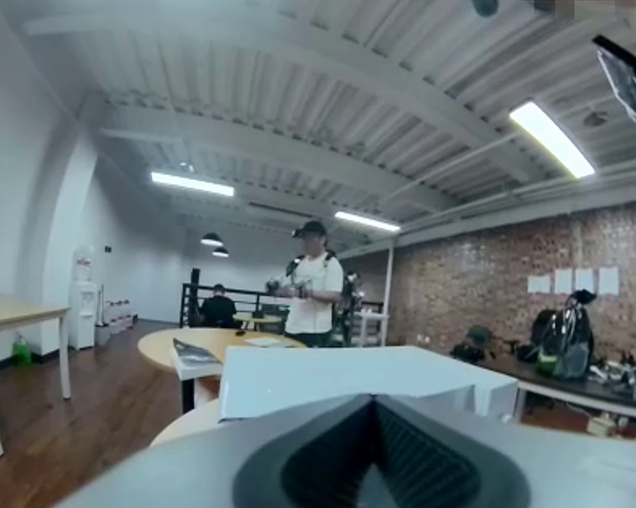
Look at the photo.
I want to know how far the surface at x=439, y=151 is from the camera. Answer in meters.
Approx. 2.515m.

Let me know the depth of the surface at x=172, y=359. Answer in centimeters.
Approx. 95.5cm.

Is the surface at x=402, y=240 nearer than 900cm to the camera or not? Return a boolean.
True

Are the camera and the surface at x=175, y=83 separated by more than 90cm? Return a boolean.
True

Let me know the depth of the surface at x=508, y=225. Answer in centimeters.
Approx. 268.3cm.

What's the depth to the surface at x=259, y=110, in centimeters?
Approx. 237.8cm.

